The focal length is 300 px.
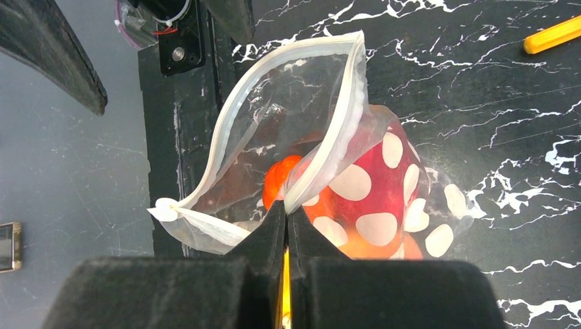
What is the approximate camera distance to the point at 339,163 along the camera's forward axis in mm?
133

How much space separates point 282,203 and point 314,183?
0.063 feet

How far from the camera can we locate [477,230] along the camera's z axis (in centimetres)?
28.5

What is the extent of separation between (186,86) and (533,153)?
1.349 feet

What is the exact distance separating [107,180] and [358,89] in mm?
437

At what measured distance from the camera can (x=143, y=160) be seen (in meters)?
0.424

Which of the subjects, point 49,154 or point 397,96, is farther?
point 49,154

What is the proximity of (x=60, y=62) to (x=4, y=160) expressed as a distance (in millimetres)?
605

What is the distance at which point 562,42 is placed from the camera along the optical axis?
0.267m

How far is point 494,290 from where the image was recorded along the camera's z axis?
27.6 cm

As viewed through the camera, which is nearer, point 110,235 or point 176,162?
point 176,162

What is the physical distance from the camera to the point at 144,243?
41.0 cm

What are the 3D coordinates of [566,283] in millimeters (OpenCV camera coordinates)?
(243, 102, 260)

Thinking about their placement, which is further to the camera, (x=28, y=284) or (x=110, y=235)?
(x=28, y=284)

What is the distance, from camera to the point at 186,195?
0.397 meters

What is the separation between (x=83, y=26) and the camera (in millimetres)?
494

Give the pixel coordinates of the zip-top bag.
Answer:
[274, 116]

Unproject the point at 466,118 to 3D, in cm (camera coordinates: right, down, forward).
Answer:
(17.7, -5.0, 29.7)
